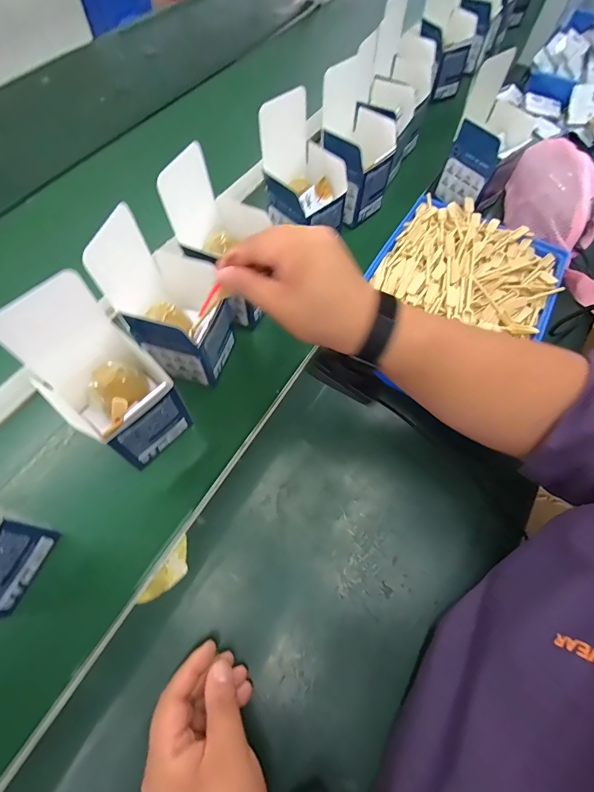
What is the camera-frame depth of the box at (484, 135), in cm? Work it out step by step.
Edges: (514, 49), (456, 201)
Actual size across the line of sight ≈ 24.5 cm
Size in pixels = √((514 - 456)² + (201 - 49)²) = 163 px
Focal length ≈ 370 px
Depth = focal length · actual size / size in pixels = 370 · 24.5 / 163 = 55.6 cm
